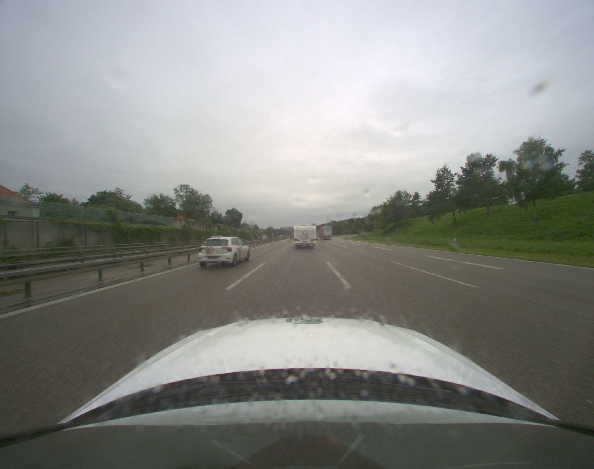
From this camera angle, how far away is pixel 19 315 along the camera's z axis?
4303 millimetres

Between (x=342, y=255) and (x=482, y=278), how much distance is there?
28.5 feet

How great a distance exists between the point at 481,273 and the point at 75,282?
14.3 metres

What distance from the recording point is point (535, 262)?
11.1 meters

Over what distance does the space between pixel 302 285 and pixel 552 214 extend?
112ft

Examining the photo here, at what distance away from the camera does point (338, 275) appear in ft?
26.6

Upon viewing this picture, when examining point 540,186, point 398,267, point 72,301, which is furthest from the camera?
point 540,186

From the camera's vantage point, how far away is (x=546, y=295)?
5.33 m

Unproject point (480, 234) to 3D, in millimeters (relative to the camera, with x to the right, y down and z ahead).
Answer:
(23085, 208, 28571)

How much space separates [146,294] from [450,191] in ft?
148

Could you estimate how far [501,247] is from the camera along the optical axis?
18389 mm

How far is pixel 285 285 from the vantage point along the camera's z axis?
21.3 ft

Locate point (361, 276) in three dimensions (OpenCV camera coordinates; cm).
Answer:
(217, 153, 792)

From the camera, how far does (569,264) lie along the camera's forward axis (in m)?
10.1

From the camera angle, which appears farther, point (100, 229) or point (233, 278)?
point (100, 229)

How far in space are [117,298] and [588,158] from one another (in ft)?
228

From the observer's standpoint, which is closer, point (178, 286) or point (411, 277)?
point (178, 286)

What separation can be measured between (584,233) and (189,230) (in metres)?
61.3

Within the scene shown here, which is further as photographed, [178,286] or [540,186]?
[540,186]

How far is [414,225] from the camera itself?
55.9 m

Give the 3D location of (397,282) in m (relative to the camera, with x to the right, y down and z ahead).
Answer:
(3.01, 1.51, 6.96)

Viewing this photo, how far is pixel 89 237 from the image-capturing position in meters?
29.3

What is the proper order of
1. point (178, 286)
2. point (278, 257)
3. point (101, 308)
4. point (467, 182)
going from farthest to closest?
point (467, 182)
point (278, 257)
point (178, 286)
point (101, 308)
